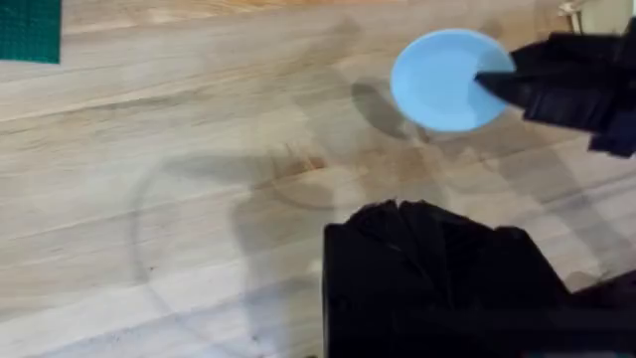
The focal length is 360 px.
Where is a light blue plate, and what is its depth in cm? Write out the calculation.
Position in the image: (440, 97)
Opposite edges: (438, 130), (463, 29)
Size in pixels = √((463 - 438)² + (130 - 29)²) = 104 px
True size ≈ 9.9 cm
Depth = focal length · true size / size in pixels = 360 · 9.9 / 104 = 34.3 cm
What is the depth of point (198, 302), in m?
0.467
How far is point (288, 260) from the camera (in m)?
0.492
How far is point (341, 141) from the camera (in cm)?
51.1
